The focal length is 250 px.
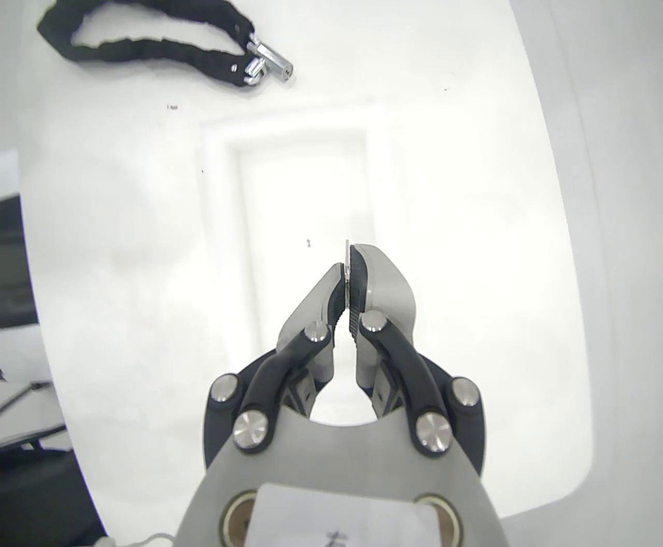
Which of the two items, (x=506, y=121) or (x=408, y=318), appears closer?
(x=408, y=318)

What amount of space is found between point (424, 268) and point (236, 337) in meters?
0.20

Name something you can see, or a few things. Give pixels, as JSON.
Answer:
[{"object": "key", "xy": [347, 253]}]

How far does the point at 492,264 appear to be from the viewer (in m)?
0.23

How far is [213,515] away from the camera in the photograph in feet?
0.15

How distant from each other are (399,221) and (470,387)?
0.602ft

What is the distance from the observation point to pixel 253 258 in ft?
0.80

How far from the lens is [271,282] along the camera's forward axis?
9.42 inches

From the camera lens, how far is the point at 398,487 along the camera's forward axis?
4.9 centimetres

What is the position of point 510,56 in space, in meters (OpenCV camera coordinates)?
(0.177, -0.204, 0.229)

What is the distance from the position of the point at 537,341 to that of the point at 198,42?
0.46 m

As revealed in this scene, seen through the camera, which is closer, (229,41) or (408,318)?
(408,318)

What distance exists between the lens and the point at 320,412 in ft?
0.76

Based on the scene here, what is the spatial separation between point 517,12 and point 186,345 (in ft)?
1.57

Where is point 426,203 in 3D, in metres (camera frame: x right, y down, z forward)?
(0.090, -0.056, 0.238)

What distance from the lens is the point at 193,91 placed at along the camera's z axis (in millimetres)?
247

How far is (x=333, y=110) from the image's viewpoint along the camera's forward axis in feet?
0.80

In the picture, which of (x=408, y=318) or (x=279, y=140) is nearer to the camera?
(x=408, y=318)
